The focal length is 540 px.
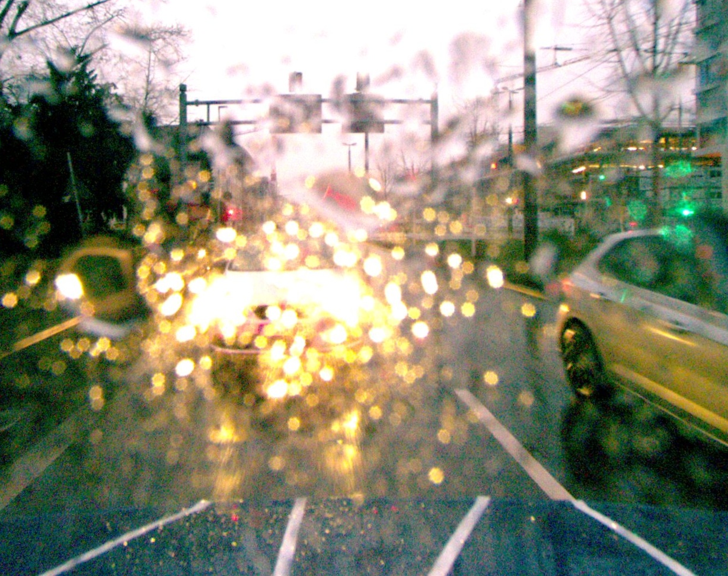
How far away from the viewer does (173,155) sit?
2956 cm

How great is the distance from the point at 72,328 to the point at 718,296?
325 inches

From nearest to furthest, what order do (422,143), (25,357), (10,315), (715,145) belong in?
(25,357) < (10,315) < (422,143) < (715,145)

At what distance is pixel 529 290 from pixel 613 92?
4128mm

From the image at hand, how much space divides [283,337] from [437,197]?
19.1 m

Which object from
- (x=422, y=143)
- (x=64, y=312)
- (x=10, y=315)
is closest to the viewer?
(x=10, y=315)

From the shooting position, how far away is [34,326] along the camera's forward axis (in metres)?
8.47

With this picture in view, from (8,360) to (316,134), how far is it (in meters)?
18.9

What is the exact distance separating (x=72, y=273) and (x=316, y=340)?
22.5 ft

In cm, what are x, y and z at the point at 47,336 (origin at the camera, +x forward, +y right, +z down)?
(761, -468, 72)

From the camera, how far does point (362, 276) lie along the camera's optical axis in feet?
20.0

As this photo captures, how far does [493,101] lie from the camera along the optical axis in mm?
18730

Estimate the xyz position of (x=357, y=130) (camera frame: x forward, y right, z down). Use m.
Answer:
(23.61, -0.33, -7.03)

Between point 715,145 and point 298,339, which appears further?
point 715,145

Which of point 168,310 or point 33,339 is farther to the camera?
point 168,310

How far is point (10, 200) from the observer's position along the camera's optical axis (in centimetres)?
1343

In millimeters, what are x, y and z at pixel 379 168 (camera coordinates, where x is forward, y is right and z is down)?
(38389, 1010, -8651)

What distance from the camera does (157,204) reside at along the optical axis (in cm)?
2739

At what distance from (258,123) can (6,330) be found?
55.2ft

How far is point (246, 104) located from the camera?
22.4 meters

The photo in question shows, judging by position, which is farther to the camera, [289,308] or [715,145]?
[715,145]

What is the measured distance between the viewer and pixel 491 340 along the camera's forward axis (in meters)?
7.63

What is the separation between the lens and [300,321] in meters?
5.56
